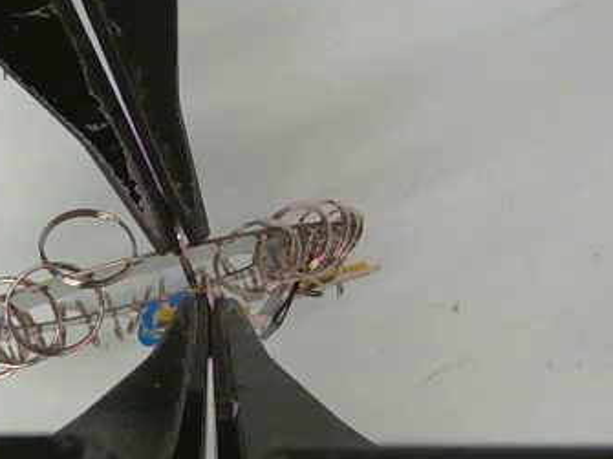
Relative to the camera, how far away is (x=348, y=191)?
38.5cm

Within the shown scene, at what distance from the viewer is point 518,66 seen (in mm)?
427

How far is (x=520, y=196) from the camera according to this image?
407 millimetres

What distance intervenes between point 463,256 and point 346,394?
9.7 cm

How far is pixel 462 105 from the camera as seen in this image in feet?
1.354

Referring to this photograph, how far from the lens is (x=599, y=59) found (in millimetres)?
439

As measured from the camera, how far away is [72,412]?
1.081 feet

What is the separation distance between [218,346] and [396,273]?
27.5 cm

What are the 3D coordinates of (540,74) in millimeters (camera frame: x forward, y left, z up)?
(429, -133, 89)

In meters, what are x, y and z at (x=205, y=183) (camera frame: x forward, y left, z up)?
(0.370, 0.053, 0.024)

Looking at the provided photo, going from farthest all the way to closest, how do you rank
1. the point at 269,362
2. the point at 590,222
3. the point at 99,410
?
the point at 590,222 → the point at 269,362 → the point at 99,410

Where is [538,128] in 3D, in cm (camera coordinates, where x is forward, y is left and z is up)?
(42.0, -12.9, 5.6)

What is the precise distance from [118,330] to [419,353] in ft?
0.501

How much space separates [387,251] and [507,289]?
0.068 meters

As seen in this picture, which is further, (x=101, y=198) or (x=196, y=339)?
(x=101, y=198)

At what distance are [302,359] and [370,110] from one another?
141 mm

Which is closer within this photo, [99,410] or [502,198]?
[99,410]

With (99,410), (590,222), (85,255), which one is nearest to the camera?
(99,410)

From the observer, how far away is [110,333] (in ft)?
1.121

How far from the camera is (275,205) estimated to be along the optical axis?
375 mm

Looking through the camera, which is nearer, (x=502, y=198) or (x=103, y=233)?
(x=103, y=233)

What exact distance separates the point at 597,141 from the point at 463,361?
15.1 centimetres

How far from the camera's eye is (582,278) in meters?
0.403
